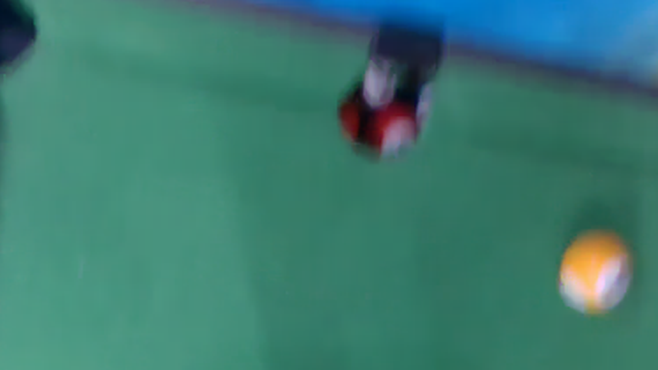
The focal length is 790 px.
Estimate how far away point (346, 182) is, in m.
0.304
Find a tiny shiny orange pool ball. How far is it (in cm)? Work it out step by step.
Pixel: (597, 256)
Opposite edges: (595, 231), (595, 312)
Size in the image = 312 − 231 = 81 px
Real size ≈ 3.1 cm
Distance from the camera = focal length × real size ÷ size in the image = 790 × 3.1 ÷ 81 = 30.2 cm
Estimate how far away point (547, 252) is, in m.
0.319
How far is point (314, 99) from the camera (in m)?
0.295
